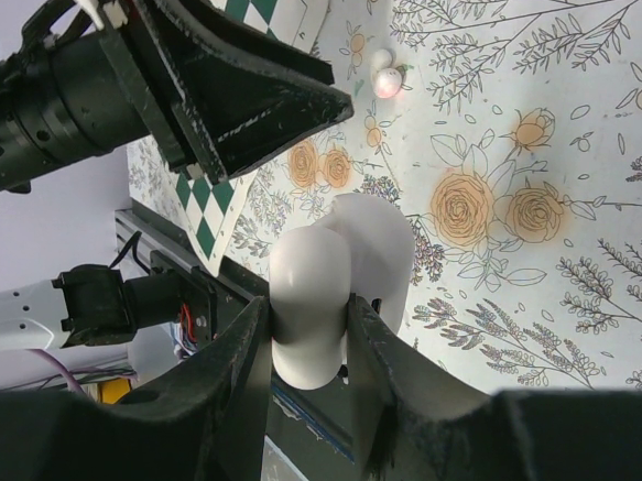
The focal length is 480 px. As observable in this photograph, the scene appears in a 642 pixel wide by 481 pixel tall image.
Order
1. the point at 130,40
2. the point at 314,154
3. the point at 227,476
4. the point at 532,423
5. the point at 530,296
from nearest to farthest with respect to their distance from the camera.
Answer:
1. the point at 532,423
2. the point at 227,476
3. the point at 130,40
4. the point at 530,296
5. the point at 314,154

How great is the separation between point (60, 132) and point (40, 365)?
0.733 m

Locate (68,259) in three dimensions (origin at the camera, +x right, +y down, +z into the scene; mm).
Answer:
(-435, 32, 807)

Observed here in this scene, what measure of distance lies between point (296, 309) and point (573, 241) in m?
0.146

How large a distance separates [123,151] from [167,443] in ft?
2.793

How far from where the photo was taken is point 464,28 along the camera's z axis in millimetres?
242

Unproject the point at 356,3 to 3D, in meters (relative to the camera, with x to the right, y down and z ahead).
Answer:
(0.022, -0.148, 0.299)

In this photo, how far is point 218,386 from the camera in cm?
7.7

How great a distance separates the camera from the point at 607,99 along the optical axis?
195mm

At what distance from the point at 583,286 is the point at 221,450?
0.197 m

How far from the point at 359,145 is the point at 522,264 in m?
0.131

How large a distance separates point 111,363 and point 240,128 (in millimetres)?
770

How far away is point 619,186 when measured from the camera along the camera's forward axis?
0.641 ft

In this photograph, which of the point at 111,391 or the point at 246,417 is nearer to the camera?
the point at 246,417

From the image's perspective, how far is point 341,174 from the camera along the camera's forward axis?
332 mm

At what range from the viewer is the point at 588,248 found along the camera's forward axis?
0.682ft

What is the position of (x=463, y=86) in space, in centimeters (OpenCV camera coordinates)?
(7.3, -7.9, 24.7)

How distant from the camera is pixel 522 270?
9.21 inches

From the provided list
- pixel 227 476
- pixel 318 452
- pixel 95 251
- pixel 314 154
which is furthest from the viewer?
pixel 95 251

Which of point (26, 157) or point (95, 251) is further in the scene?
point (95, 251)

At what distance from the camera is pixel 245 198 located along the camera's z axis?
44.3cm

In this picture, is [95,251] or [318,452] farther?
[95,251]

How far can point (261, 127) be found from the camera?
0.802 feet
